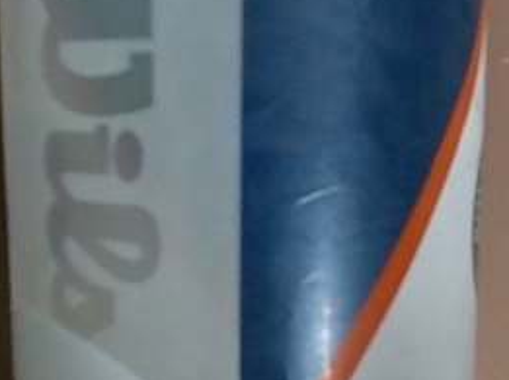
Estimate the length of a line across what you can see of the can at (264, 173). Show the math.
Real size: about 7.1 cm
Opposite edges: (6, 173), (476, 173)
Size in pixels = 476 - 6 = 470 px
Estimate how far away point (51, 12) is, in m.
0.102
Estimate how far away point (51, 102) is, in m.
0.105
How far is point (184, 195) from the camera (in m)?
0.100
